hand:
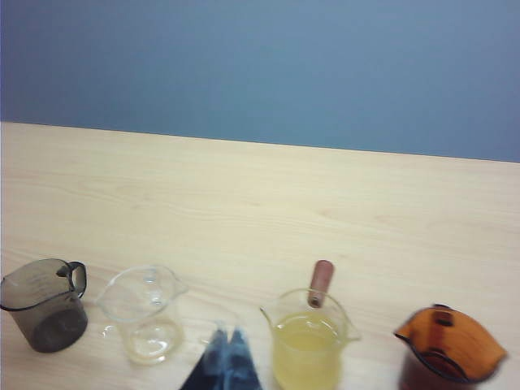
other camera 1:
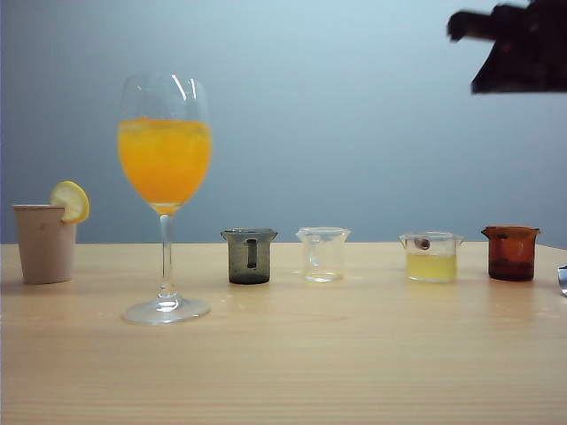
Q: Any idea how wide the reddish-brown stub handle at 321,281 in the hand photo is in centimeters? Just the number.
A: 1.7
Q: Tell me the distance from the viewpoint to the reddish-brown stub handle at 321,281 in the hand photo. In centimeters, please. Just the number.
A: 32.4
